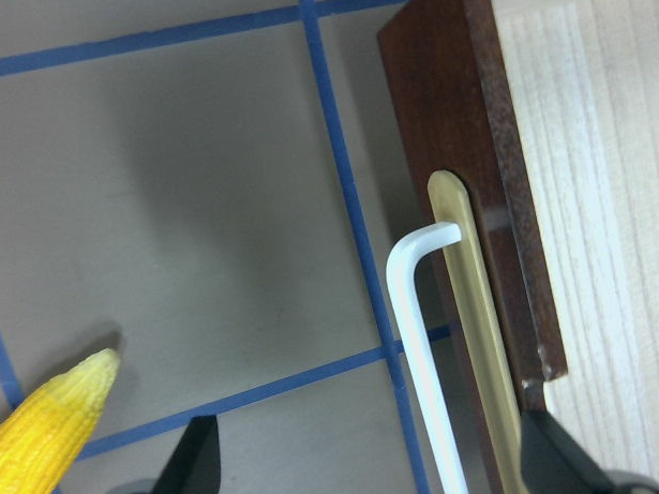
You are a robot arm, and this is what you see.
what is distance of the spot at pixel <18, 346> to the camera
0.306 metres
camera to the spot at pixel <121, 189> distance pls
0.309 metres
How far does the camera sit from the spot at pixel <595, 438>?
0.274 metres
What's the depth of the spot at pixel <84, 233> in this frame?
0.307 metres
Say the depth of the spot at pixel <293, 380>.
0.351 metres
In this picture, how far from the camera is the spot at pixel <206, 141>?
0.318 metres
